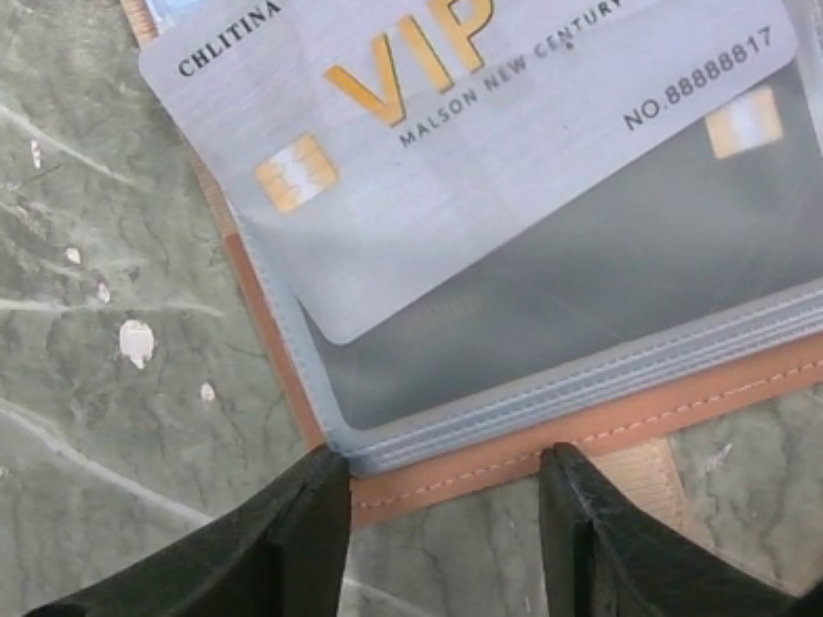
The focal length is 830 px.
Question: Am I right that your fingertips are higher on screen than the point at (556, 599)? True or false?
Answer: True.

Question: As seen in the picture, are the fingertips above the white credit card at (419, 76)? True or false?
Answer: False.

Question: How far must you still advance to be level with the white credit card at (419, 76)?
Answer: Moving straight along its axis, the tool tip reaches the level of the white credit card at (419, 76) after 2.9 centimetres.

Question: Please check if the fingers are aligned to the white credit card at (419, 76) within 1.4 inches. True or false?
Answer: false

